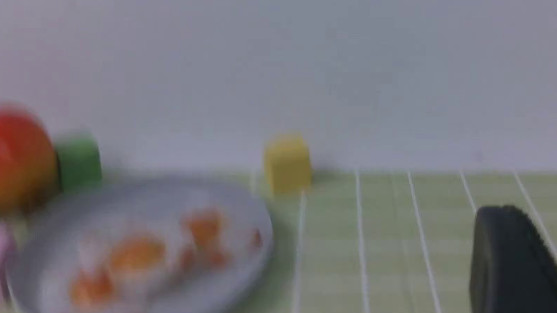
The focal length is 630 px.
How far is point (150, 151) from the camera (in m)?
0.617
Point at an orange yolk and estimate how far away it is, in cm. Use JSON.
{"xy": [137, 255], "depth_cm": 43.0}
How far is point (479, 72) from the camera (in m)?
0.571
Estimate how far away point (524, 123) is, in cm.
58.6
